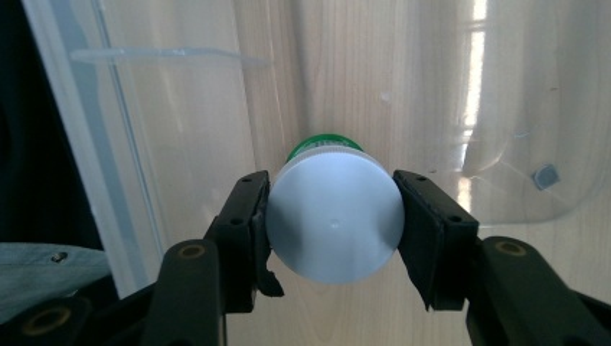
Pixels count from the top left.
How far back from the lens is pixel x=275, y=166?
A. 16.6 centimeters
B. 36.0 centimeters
A
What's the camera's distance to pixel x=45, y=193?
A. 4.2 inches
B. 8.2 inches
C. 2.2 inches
B
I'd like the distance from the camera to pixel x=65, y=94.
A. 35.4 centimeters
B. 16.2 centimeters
B
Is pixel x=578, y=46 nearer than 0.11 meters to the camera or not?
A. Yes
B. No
B
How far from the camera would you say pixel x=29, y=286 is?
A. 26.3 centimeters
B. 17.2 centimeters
A
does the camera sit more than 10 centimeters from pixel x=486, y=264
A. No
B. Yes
A
